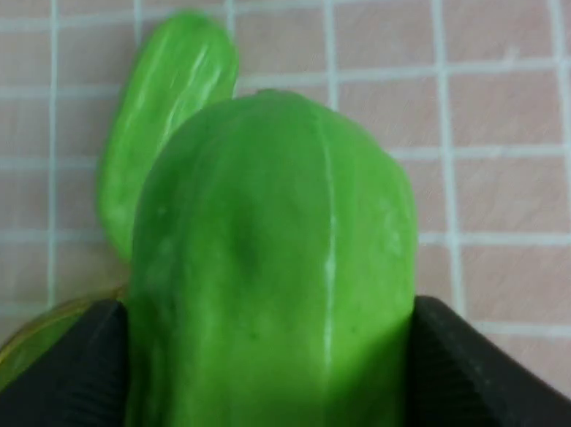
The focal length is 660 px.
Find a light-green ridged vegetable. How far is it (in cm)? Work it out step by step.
Pixel: (183, 79)
Opposite edges: (98, 212), (217, 24)
Span in the image = sqrt((217 - 98)^2 + (212 - 24)^2) = 222 px
Physical span: about 9.9 cm
Depth = focal length * physical span / span in the image = 660 * 9.9 / 222 = 29.4 cm
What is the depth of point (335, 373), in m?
0.092
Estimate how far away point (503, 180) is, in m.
0.277
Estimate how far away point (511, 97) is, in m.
0.280
